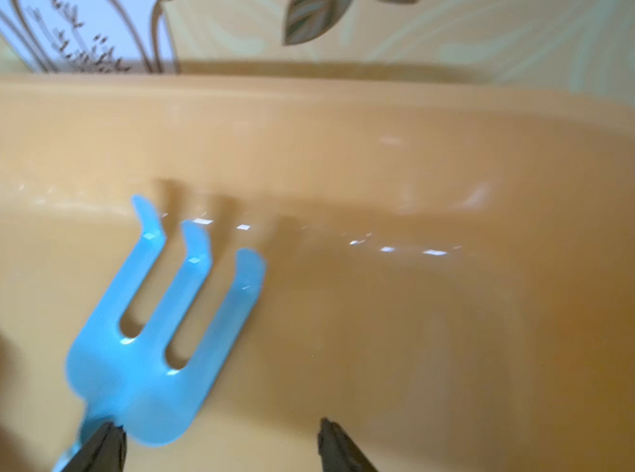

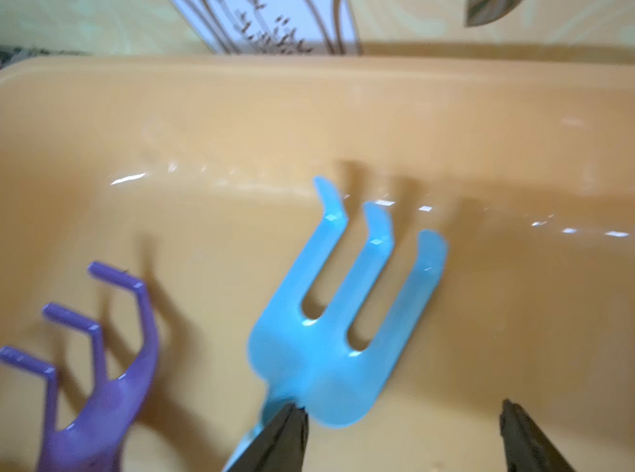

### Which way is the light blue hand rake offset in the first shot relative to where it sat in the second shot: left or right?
left

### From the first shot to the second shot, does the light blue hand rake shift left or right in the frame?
right

